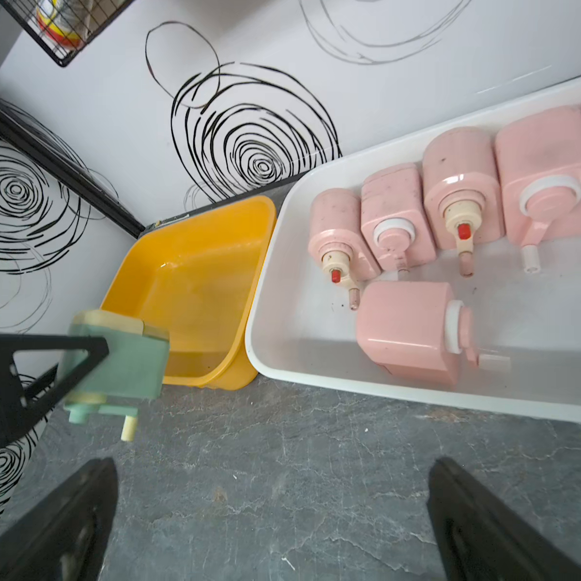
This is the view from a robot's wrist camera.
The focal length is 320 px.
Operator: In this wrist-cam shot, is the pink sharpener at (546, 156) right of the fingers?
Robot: yes
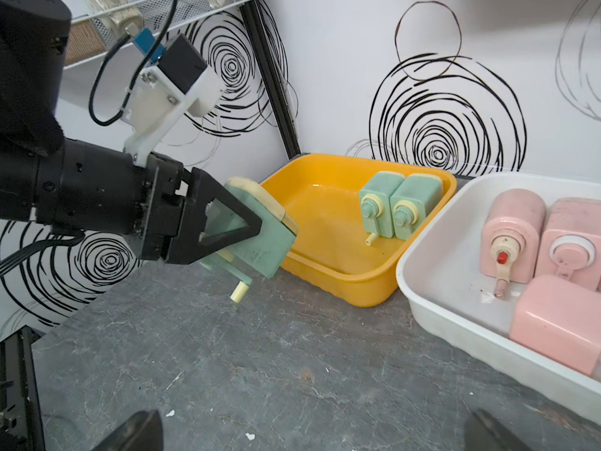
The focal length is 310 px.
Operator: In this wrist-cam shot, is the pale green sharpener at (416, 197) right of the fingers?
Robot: yes
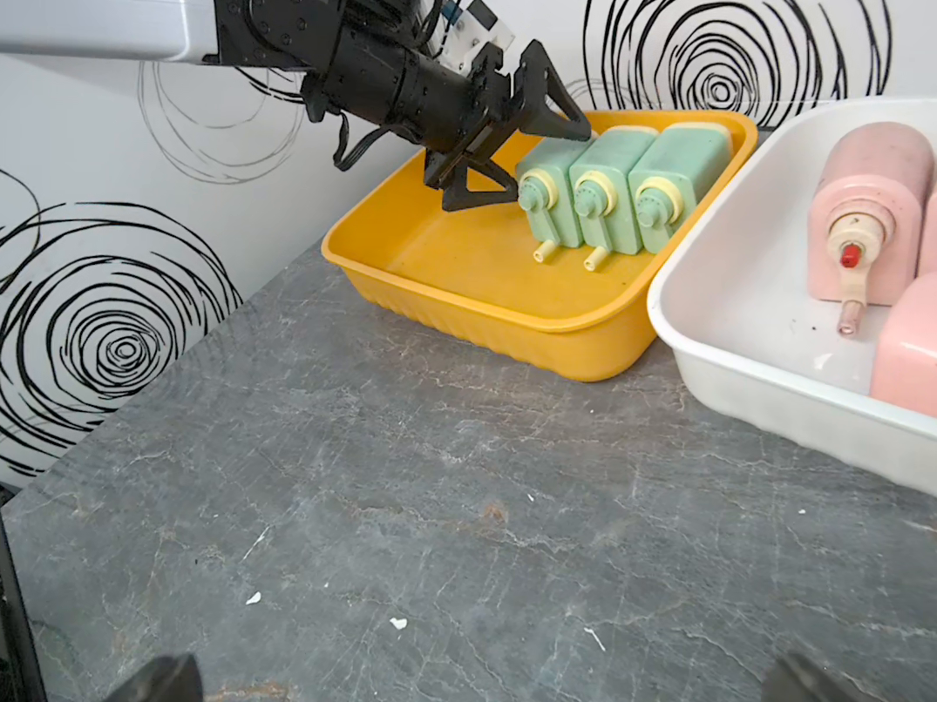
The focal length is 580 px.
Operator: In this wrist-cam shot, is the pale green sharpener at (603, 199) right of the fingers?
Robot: yes
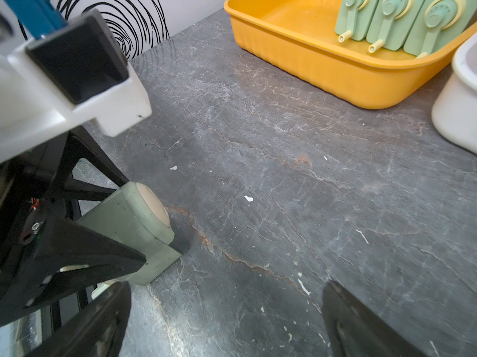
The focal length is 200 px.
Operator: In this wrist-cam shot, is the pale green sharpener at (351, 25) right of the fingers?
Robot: yes
